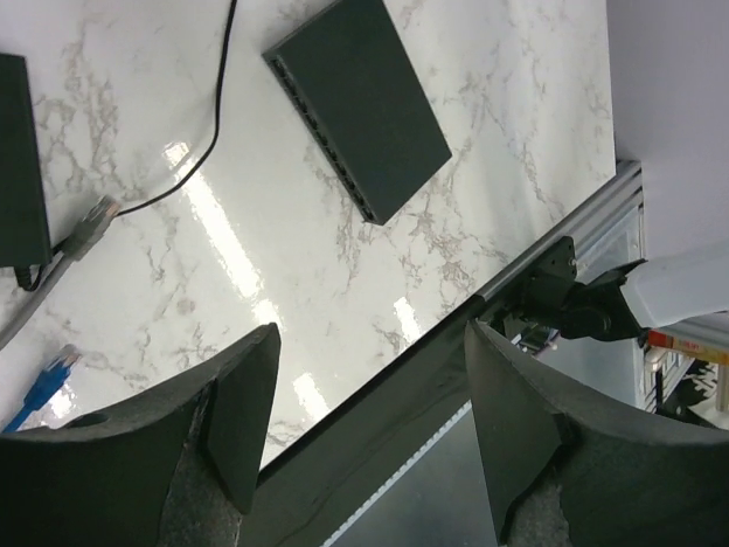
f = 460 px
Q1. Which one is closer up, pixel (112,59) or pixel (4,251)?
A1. pixel (4,251)

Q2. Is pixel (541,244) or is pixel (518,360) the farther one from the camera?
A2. pixel (541,244)

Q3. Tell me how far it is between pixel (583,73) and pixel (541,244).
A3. 0.217m

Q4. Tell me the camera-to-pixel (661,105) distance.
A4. 0.627m

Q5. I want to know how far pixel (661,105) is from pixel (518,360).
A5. 0.693m

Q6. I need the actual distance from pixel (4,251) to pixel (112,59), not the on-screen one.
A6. 0.128m

